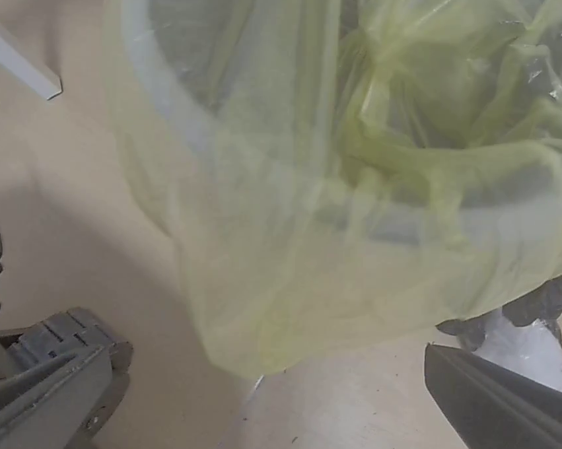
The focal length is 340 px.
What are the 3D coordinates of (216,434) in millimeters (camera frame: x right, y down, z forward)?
(-59, 206, 307)

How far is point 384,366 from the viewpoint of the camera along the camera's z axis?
308 mm

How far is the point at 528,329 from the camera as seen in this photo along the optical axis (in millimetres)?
237

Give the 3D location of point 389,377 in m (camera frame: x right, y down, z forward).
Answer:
(0.102, 0.144, 0.306)

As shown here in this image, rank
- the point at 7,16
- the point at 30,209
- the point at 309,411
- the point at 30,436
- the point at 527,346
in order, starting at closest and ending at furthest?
the point at 30,436, the point at 527,346, the point at 309,411, the point at 30,209, the point at 7,16

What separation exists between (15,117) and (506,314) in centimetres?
58.6

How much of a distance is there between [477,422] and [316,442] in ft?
0.91

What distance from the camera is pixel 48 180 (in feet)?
1.16

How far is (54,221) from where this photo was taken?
0.34 m

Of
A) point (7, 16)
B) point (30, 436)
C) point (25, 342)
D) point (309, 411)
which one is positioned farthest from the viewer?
point (7, 16)

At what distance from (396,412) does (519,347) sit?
127 millimetres

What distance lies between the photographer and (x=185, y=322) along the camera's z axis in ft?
1.06

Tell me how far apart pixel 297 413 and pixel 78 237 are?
28.9 centimetres

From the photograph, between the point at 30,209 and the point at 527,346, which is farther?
the point at 30,209

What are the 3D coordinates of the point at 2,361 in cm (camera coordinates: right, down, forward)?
(-16.5, 8.8, 16.4)

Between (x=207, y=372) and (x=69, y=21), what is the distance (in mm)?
501

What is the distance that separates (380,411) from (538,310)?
0.556 feet

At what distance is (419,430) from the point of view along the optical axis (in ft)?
0.97

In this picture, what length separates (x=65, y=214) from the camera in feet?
1.13

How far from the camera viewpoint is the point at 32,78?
12.81 inches

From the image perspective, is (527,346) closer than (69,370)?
No

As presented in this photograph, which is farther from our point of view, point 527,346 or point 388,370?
point 388,370

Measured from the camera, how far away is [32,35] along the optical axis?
1.283 ft
